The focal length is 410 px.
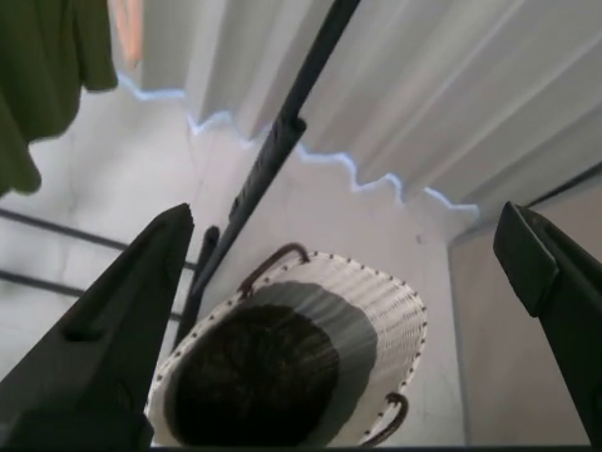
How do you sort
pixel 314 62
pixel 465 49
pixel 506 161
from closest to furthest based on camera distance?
pixel 314 62
pixel 465 49
pixel 506 161

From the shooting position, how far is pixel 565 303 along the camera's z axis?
0.137 m

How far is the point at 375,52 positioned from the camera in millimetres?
1040

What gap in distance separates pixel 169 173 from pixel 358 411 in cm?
82.5

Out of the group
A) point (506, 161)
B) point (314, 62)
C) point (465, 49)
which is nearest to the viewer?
point (314, 62)

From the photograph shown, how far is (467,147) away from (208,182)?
0.800m

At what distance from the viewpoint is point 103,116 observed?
1202 millimetres

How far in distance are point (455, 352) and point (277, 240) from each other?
2.340 ft

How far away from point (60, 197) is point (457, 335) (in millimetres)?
1280

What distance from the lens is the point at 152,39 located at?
3.656ft

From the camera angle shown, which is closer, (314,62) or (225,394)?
(314,62)

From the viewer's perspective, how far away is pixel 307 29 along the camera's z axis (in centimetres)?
99.6

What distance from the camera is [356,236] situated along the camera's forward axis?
137.1cm

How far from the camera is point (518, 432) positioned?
1071 mm

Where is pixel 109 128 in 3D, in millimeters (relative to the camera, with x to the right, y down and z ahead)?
(-557, -284, 1193)

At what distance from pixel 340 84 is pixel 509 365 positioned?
95.5 centimetres

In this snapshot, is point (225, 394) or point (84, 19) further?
point (225, 394)

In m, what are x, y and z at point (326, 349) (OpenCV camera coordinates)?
(0.066, 0.315, 1.030)

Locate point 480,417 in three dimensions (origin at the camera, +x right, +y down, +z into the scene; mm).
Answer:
(543, 577, 1192)

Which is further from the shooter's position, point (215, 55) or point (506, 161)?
point (506, 161)

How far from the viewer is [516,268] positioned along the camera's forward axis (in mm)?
172

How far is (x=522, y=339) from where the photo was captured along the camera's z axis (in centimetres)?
114.9

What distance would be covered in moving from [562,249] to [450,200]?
148.7cm
